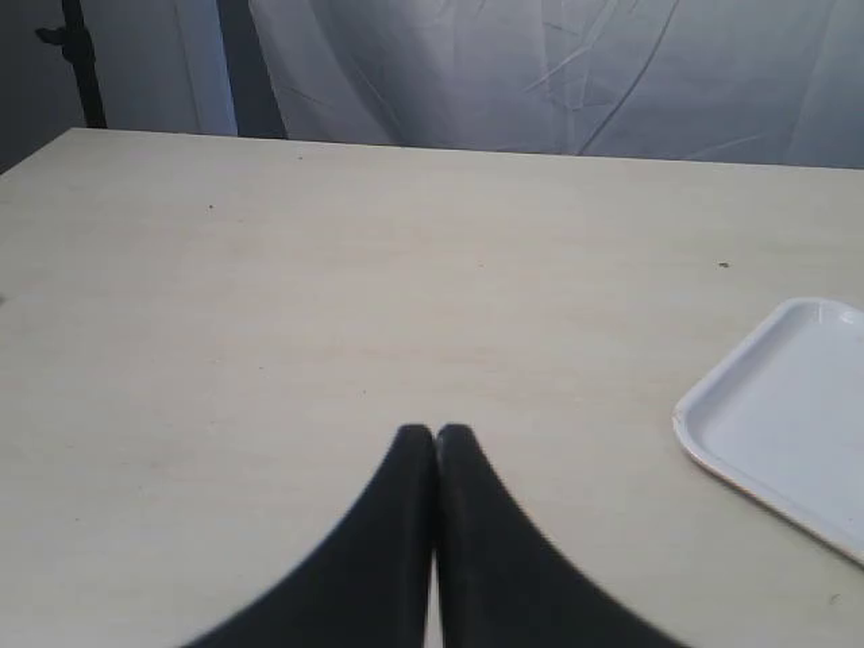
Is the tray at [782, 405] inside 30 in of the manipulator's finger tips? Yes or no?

yes

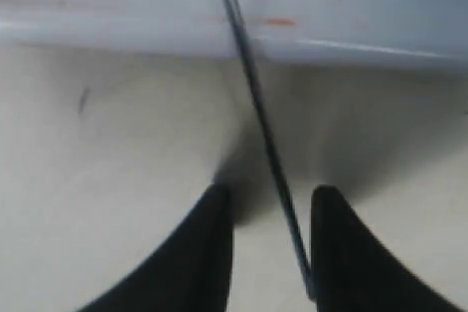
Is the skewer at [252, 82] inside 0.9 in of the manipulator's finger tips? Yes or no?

no

